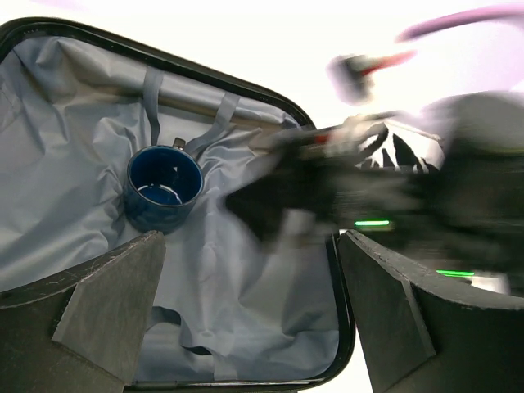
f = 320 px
Horizontal alignment with the dark blue cup requires moving which way, left or right? -> left
lateral delta fingertips to the zipper track at x=17, y=30
In cm, please. No need to be exact. -> left 28
How far should I advance the hand so its fingertips are level with the zipper track at x=17, y=30 in cm? No need to be exact. Digits only. -> 30
Robot self-check: advance 40 centimeters in gripper direction; still short of the dark blue cup? -> No.
